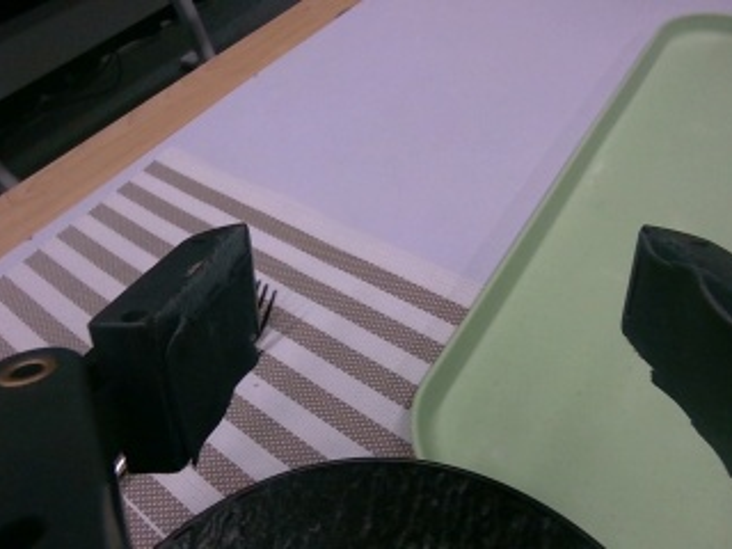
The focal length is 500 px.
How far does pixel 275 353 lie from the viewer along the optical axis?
23.7 centimetres

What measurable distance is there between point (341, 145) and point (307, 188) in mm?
44

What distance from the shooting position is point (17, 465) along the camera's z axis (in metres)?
0.06

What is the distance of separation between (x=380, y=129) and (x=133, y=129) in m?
0.21

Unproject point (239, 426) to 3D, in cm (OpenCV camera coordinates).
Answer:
(-5.4, 6.5, 21.7)

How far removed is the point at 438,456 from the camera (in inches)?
7.42

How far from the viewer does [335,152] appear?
327mm

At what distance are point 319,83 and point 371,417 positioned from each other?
27.6 centimetres

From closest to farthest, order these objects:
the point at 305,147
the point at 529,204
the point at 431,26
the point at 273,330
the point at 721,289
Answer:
the point at 721,289 → the point at 273,330 → the point at 529,204 → the point at 305,147 → the point at 431,26

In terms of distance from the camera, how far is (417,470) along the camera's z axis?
16.9 cm

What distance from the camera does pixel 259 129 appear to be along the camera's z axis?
360mm

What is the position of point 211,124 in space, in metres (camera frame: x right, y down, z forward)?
(-0.113, -0.111, 0.376)

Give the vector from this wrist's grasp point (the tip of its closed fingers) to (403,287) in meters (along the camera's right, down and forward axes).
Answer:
(0.005, 0.011, 0.141)

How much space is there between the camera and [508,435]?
0.19 metres

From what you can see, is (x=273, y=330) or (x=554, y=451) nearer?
(x=554, y=451)

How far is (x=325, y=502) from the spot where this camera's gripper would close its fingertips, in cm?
10.8

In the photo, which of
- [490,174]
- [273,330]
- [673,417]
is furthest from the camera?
[490,174]

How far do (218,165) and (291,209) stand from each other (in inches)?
2.98

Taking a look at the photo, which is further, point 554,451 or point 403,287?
point 403,287

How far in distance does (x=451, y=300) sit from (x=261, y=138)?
0.635 feet

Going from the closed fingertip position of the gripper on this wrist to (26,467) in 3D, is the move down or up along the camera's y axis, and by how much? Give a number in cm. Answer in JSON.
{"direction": "down", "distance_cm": 2.5}

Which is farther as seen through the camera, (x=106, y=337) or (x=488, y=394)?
(x=488, y=394)

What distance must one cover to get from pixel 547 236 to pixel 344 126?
167mm

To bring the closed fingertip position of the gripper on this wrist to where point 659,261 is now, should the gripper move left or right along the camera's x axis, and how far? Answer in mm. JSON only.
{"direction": "right", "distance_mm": 35}

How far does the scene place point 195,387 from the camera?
80mm

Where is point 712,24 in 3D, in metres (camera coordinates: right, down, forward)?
(0.245, -0.177, 0.329)

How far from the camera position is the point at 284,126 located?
35.7 centimetres
